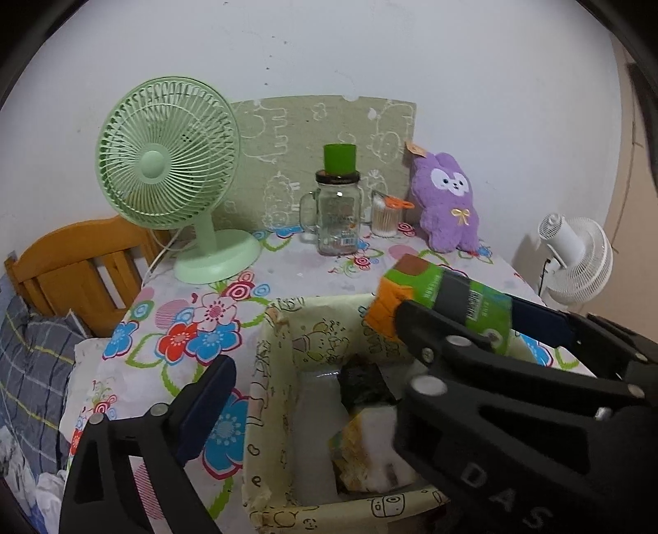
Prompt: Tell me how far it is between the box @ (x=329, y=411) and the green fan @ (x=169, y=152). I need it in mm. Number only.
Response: 327

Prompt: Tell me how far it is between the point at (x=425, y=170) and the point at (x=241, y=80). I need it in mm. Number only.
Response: 404

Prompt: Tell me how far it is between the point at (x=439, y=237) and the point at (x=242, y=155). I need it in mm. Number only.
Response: 415

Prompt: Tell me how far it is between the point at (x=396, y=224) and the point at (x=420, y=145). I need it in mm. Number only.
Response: 194

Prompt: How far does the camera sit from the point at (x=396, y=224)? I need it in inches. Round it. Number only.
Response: 19

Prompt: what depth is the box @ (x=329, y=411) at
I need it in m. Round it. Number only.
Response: 0.21

